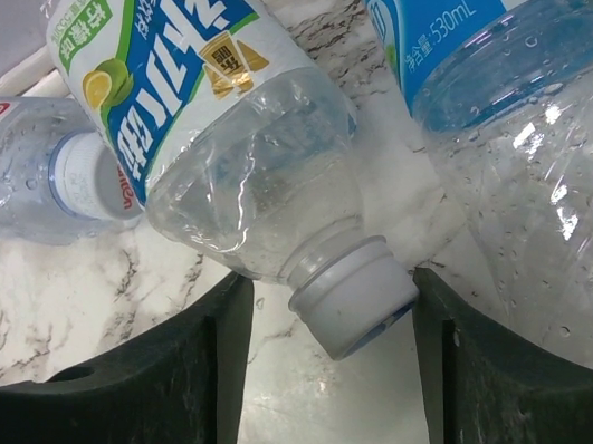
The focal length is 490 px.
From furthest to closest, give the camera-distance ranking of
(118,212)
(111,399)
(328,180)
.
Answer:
(118,212) → (328,180) → (111,399)

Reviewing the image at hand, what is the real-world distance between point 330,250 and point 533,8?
0.071 m

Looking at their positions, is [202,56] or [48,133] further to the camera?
[48,133]

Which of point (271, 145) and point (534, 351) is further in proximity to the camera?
point (271, 145)

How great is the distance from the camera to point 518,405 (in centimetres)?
5.4

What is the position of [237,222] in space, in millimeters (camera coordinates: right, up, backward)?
(-14, 0, -120)

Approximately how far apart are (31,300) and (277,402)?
0.432 feet

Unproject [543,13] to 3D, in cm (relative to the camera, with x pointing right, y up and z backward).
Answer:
(5.2, 4.4, -9.7)

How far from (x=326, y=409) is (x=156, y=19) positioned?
0.132 metres

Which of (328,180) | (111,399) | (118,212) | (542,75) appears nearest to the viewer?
(111,399)

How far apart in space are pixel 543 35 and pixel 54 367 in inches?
8.99

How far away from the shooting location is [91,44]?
0.455ft

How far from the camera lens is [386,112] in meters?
0.170

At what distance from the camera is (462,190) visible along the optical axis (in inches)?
5.78

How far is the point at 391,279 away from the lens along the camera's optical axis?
120 millimetres

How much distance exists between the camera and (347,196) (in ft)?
0.411

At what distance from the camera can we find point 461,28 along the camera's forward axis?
10.2 cm

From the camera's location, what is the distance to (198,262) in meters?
0.199

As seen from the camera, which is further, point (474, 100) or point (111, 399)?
point (474, 100)

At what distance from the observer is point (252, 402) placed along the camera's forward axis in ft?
0.595

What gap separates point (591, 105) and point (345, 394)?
0.388 feet

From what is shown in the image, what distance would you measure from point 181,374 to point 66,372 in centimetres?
1.8

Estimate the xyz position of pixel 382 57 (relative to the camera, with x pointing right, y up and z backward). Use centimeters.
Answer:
(3.1, 6.0, -17.3)
